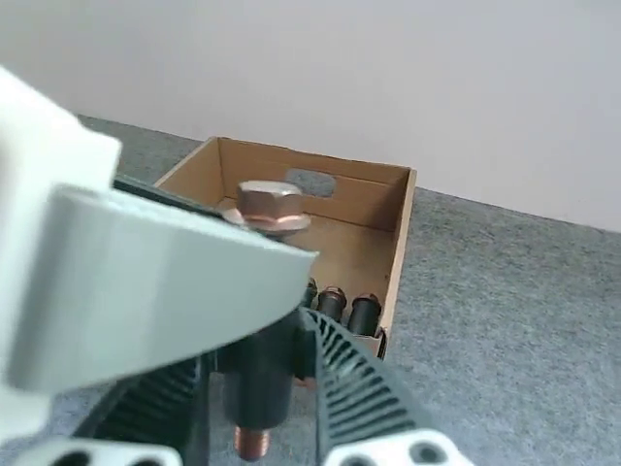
- the black sleeve at (261, 374) camera distance: 4 inches
- proximity winner pixel (70, 56) vs pixel (514, 194): pixel (514, 194)
- the black sleeve at (261, 374)–pixel (70, 56) distance: 22 inches
